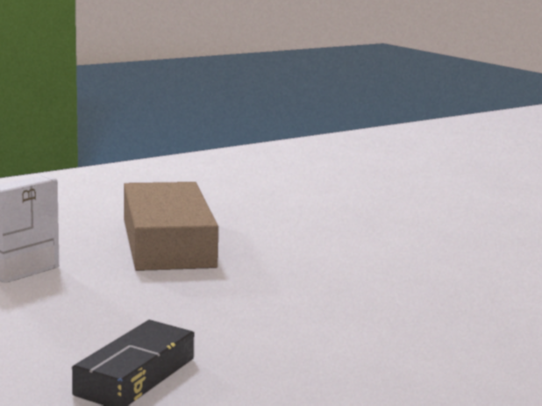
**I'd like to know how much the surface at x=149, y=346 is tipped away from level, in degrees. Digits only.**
0

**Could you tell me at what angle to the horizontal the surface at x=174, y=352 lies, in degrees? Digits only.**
90

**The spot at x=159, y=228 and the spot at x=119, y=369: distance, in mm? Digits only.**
166

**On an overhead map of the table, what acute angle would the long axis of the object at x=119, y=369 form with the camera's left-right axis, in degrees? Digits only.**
63

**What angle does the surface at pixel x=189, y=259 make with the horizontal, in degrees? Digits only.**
90

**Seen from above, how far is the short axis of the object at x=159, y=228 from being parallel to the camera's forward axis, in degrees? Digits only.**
78

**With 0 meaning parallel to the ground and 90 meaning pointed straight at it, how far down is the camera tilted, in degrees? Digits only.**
17

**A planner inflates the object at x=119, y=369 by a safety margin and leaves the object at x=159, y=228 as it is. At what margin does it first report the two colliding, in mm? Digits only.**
107

